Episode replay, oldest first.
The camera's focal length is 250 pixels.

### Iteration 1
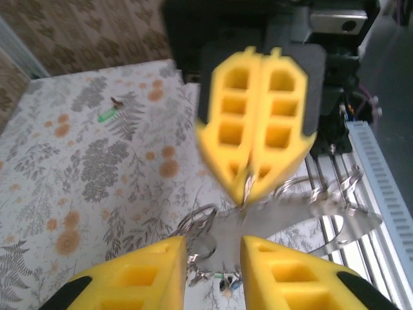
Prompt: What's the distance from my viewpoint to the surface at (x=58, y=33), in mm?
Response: Approximately 688 millimetres

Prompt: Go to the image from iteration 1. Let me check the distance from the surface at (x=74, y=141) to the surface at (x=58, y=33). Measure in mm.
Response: Approximately 341 millimetres


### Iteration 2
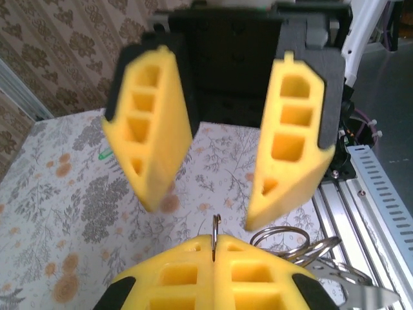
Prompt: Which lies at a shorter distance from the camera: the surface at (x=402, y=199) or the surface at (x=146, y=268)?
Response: The surface at (x=146, y=268)


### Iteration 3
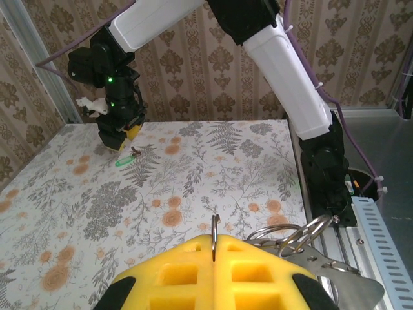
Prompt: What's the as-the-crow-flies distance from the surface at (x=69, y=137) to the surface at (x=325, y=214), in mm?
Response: Approximately 725 millimetres


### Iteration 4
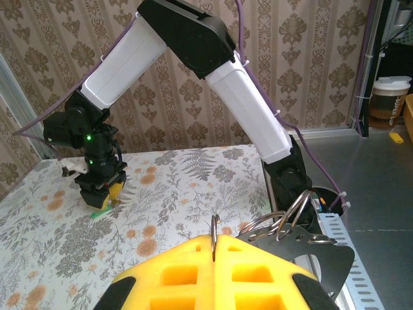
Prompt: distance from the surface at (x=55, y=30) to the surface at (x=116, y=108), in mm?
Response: Approximately 251 millimetres


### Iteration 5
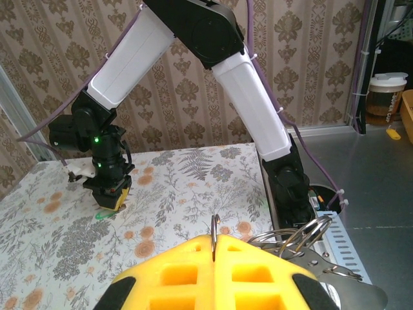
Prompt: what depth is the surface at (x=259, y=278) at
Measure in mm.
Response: Approximately 73 millimetres

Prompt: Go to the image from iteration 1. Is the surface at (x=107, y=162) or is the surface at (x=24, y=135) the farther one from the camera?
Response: The surface at (x=24, y=135)


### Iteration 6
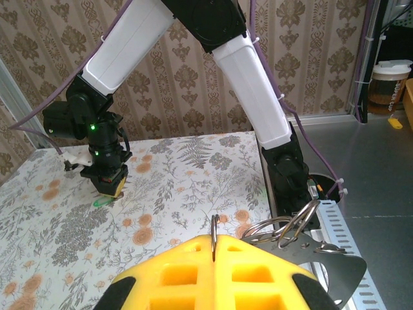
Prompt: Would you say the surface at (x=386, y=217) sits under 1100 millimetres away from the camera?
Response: Yep

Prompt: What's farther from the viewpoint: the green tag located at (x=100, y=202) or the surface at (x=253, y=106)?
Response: The green tag located at (x=100, y=202)

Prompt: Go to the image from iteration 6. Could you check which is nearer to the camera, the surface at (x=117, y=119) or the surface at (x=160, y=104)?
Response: The surface at (x=117, y=119)

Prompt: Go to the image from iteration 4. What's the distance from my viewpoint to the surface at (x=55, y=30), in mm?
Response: Approximately 656 millimetres

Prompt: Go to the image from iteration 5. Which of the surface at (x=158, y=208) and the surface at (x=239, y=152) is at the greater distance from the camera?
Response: The surface at (x=239, y=152)

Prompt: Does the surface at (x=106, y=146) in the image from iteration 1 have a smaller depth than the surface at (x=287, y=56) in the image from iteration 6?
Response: Yep

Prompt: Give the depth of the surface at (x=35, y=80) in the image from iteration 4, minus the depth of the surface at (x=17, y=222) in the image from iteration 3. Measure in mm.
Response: 212 millimetres

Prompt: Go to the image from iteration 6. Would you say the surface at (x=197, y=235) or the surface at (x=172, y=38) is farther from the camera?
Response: The surface at (x=172, y=38)

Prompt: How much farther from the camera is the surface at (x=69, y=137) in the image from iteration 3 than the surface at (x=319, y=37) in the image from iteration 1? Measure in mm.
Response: 634 millimetres

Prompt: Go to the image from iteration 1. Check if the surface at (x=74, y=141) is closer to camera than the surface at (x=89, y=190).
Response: Nope

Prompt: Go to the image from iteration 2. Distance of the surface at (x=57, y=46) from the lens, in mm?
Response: Approximately 652 millimetres

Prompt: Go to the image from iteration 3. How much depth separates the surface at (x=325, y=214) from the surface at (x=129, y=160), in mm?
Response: Approximately 187 millimetres

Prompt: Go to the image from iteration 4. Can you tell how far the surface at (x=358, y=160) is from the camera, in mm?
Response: Approximately 634 millimetres

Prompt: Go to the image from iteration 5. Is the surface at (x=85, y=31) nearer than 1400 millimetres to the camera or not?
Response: Yep

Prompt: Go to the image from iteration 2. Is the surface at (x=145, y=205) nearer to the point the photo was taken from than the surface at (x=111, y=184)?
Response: Yep

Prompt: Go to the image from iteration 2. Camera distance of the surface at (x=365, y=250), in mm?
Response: Approximately 363 millimetres

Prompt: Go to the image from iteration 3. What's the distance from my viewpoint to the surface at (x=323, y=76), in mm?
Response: Approximately 682 millimetres

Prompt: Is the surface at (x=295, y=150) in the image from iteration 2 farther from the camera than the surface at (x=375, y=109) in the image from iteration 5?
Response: Nope

